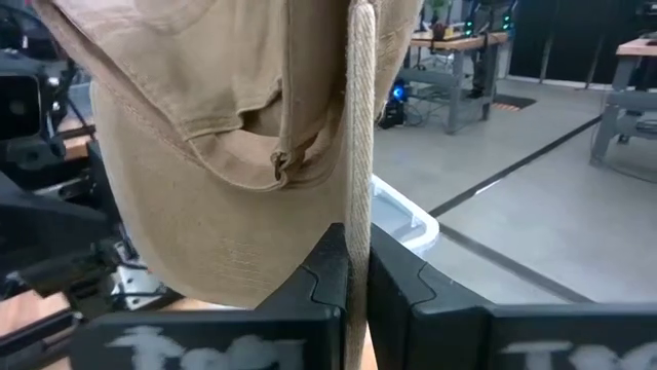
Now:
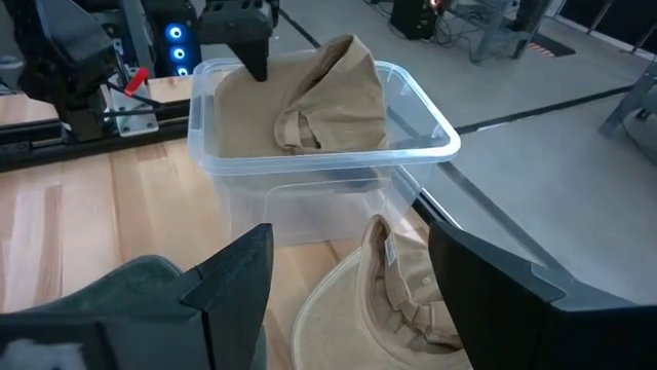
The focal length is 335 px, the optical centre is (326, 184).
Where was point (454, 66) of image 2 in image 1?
[432, 141]
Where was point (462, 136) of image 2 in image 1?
[462, 203]
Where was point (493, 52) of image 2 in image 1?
[464, 121]
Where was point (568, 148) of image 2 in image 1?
[568, 187]
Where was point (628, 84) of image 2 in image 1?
[596, 116]
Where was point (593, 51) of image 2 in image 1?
[552, 96]
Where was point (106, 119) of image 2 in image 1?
[116, 298]
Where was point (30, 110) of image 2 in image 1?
[42, 308]
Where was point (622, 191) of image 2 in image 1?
[641, 215]
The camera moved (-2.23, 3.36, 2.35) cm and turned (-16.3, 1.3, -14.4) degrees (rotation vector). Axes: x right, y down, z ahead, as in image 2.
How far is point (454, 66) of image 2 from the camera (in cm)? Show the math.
In image 1: (432, 141)
Lens distortion: small
Without the rotation = (432, 141) rotated by (16.3, -1.3, 14.4) degrees = (451, 69)
Parallax in x = 451 - 454 = -3 px, too small to triangulate
Estimated depth: about 299.1 cm
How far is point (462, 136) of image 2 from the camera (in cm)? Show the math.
In image 1: (462, 203)
Lens distortion: small
Without the rotation = (462, 203) rotated by (16.3, -1.3, 14.4) degrees = (458, 141)
Parallax in y = 141 - 136 = 5 px, too small to triangulate
Estimated depth: about 220.0 cm
